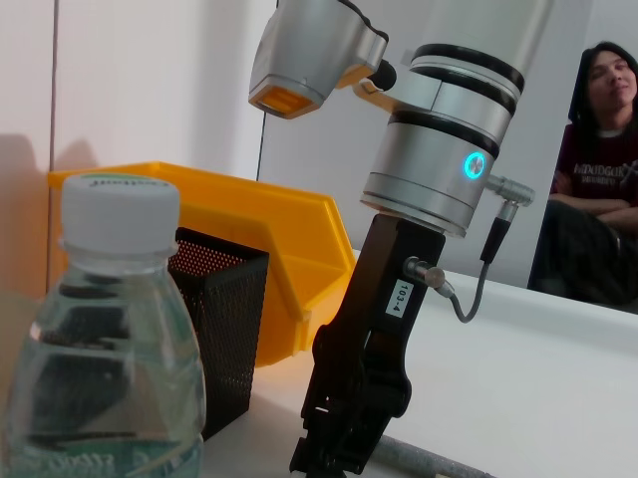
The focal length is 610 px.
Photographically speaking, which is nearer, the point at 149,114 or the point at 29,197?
the point at 29,197

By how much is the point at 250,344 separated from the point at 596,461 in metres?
0.24

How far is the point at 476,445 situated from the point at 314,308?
0.14 metres

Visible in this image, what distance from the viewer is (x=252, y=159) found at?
85.0 centimetres

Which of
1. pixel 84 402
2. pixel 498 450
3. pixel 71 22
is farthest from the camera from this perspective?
pixel 71 22

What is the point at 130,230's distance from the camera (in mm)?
165

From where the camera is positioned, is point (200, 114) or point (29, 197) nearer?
point (29, 197)

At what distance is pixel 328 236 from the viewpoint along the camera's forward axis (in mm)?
529

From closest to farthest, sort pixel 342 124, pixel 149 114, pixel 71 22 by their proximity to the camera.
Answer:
pixel 71 22, pixel 149 114, pixel 342 124

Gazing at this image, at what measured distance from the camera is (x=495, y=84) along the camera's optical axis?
0.901 feet

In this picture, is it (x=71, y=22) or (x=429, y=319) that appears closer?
(x=71, y=22)

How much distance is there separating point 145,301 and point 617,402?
444 millimetres

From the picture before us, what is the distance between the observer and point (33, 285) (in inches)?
20.51

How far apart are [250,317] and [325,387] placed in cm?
8.3

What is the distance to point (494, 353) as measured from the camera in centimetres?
55.5

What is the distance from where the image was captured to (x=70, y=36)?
0.49 meters

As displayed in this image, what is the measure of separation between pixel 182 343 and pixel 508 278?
0.70 metres

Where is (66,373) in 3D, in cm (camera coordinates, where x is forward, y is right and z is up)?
(17.0, -6.8, -3.7)

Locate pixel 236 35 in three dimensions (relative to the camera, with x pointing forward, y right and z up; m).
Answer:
(0.727, -0.090, 0.246)

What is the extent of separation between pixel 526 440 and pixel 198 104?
1.583ft

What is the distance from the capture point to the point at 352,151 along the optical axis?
835 millimetres

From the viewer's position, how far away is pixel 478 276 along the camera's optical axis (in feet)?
2.72

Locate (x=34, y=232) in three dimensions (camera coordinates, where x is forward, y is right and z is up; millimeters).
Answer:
(506, -229, 8)
